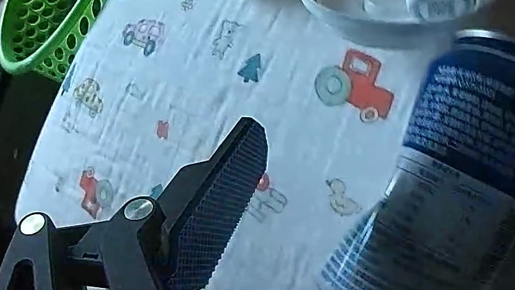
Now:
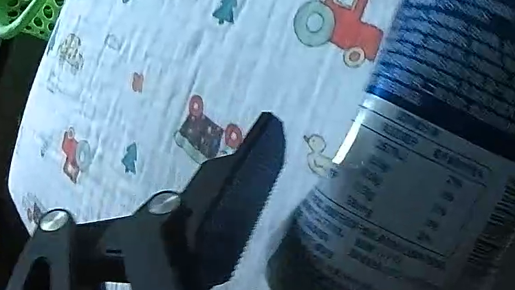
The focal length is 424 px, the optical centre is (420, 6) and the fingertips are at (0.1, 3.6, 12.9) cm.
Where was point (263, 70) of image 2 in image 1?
[287, 125]
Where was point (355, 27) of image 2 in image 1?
[369, 90]
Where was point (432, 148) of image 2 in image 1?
[454, 186]
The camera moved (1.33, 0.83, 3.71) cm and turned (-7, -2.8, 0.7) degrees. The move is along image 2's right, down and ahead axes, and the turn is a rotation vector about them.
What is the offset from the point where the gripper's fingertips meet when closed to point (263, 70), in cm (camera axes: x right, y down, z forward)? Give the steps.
Match in image 1: (287, 125)
Lens distortion: large, but it mostly cancels out here
Corrected for the turn = (287, 125) rotated by (7, 2.8, -0.7) degrees = (314, 71)
Shift in x = 314 - 263 = 51 px
Pixels from centre = 314 - 420 = -106 px
Depth = (focal length * move right - pixels from centre * move ahead) / shift = (424 * 1.33 - (-106) * 3.71) / 51 = (563.92 - (-393.26)) / 51 = 957.18 / 51 = 18.8 cm
Right of the camera ~ -7.4 cm
Down from the camera ~ 3.0 cm
From the fingertips = (right, down, depth) - fingertips = (-7.4, 3.0, 18.8) - (0.1, 3.6, 12.9) = (-7.5, -0.6, 5.9) cm
Would closing now pinch that exact spot? no
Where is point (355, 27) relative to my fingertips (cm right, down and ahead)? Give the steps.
Match in image 1: (369, 90)
Lens distortion: small
Corrected for the turn = (369, 90) rotated by (7, 2.8, -0.7) degrees = (391, 37)
Shift in x = 391 - 355 = 36 px
Pixels from centre = 391 - 420 = -29 px
Depth = (focal length * move right - pixels from centre * move ahead) / shift = (424 * 1.33 - (-29) * 3.71) / 36 = (563.92 - (-107.59)) / 36 = 671.51 / 36 = 18.7 cm
Right of the camera = (x - centre x) * depth / focal length = (355 - 420) * 18.7 / 424 = -2.9 cm
Down from the camera = (y - centre y) * depth / focal length = (27 - 6) * 18.7 / 424 = 0.9 cm
From the fingertips = (right, down, depth) - fingertips = (-2.9, 0.9, 18.7) - (0.1, 3.6, 12.9) = (-3.0, -2.7, 5.8) cm
Would closing now pinch that exact spot? no
